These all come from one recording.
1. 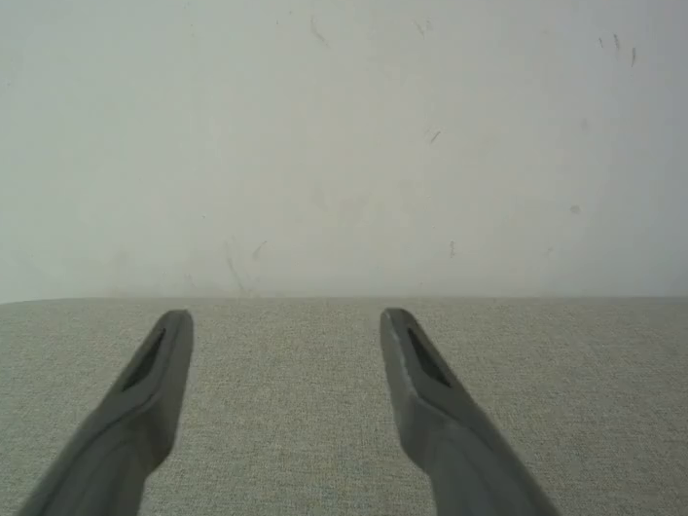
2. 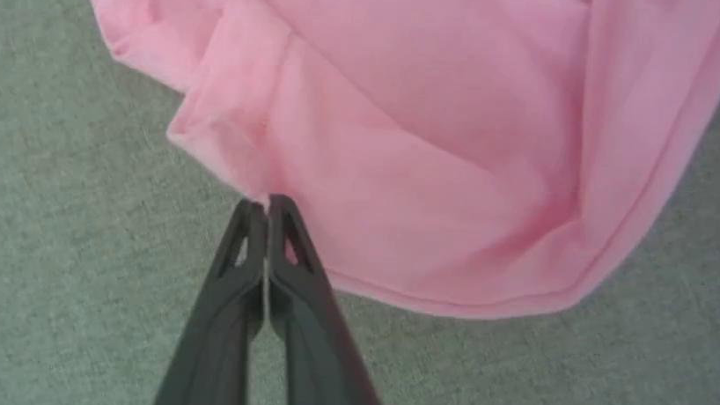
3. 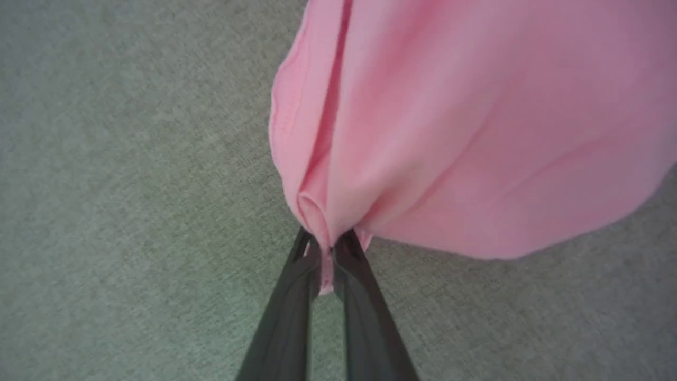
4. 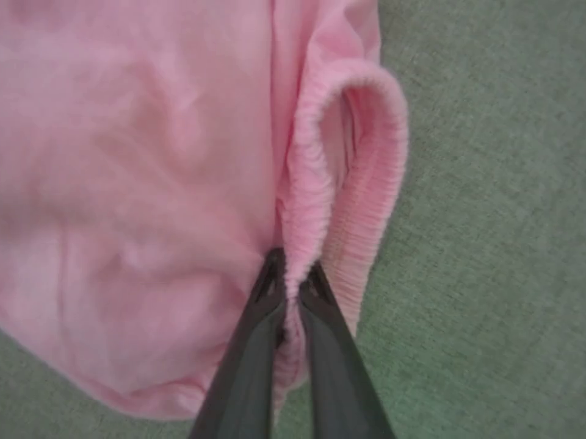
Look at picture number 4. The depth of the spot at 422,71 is 114 mm.
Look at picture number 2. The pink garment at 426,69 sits 141 mm from the camera.
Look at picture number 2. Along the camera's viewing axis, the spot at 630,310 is 155 mm out.
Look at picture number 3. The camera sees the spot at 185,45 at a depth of 109 mm.
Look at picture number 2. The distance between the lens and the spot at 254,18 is 125 mm.
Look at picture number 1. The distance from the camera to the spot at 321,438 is 266 mm.
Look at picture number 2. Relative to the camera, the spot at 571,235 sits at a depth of 139 mm.
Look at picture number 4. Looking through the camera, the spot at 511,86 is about 116 mm away.
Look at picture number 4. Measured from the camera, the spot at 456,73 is 115 mm away.
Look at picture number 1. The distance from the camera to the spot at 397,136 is 507 mm.
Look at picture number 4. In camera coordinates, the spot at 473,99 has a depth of 114 mm.
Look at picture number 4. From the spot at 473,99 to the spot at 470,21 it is 32 mm.
